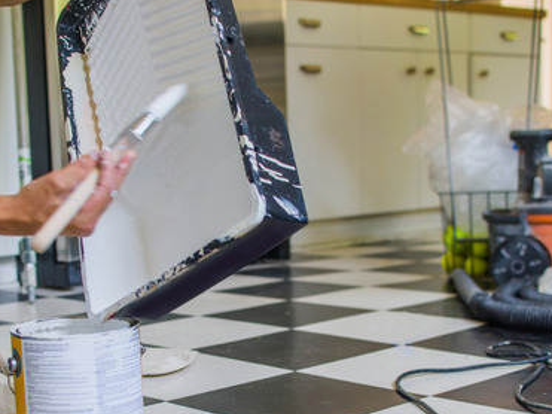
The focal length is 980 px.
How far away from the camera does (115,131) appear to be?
1.13 m

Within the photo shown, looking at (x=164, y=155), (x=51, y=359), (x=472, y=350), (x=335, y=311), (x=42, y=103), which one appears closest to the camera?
(x=51, y=359)

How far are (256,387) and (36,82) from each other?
4.44 ft

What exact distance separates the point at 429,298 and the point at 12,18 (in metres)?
1.18

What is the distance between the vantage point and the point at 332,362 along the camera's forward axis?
153 cm

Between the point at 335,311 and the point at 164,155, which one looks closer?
the point at 164,155

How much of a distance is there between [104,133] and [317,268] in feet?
5.45

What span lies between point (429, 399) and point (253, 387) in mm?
246

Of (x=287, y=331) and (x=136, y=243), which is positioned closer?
(x=136, y=243)

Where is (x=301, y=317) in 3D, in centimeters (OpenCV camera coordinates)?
(5, 22, 195)

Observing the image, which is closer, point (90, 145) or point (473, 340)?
point (90, 145)

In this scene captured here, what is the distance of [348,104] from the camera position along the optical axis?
3439mm

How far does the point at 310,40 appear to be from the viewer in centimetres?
328

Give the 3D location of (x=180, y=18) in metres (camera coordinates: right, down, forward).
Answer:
(-0.10, -0.19, 1.01)

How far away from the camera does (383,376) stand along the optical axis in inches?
56.4

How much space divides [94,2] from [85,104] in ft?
0.39

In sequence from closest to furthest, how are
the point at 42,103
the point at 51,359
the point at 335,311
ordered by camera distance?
the point at 51,359
the point at 335,311
the point at 42,103

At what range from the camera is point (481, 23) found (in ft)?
12.7

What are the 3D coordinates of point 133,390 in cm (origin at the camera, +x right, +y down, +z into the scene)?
(-14, 18, 95)

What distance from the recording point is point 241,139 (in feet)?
2.87

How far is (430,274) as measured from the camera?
8.42ft

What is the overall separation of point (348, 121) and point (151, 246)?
7.89 ft

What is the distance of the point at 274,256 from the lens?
3037 mm
